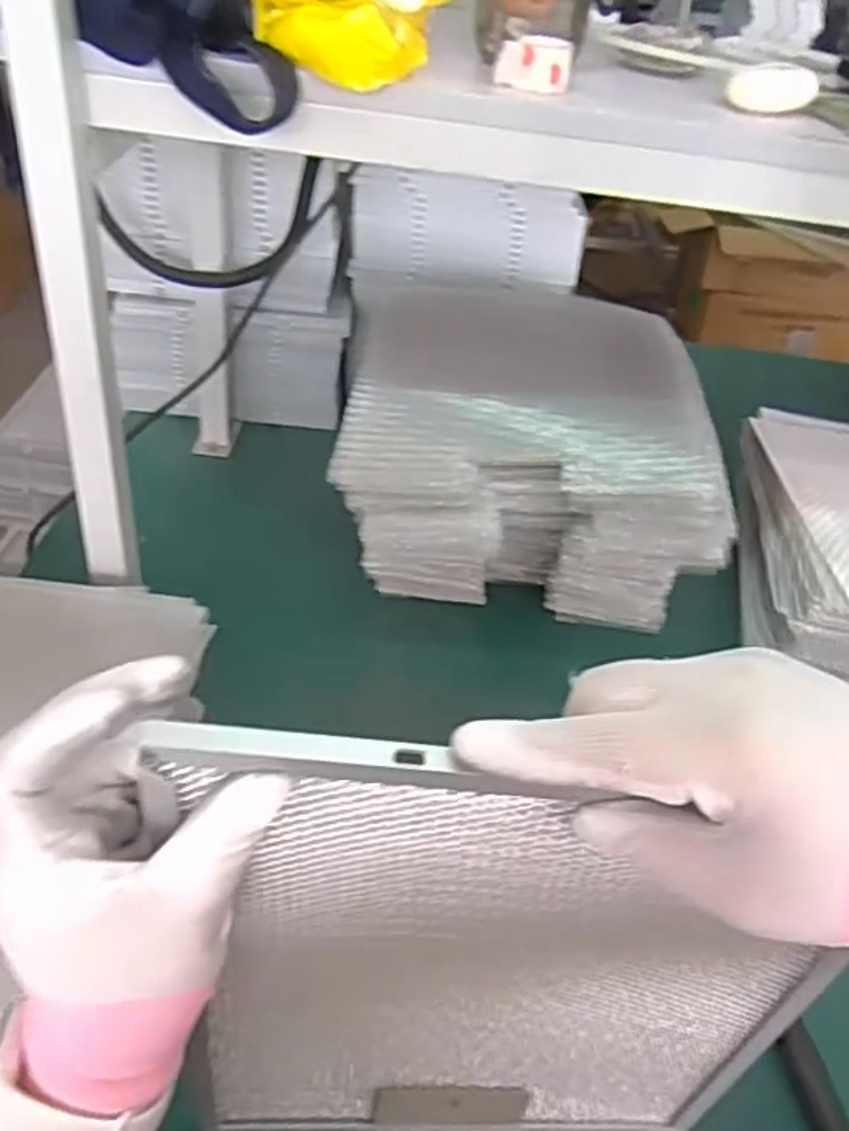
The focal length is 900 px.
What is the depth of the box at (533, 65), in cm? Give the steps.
Edges: (493, 65), (572, 65)
True size ≈ 4.7 cm
Size in pixels = 572 − 493 = 79 px
Depth = focal length × true size / size in pixels = 900 × 4.7 / 79 = 53.5 cm
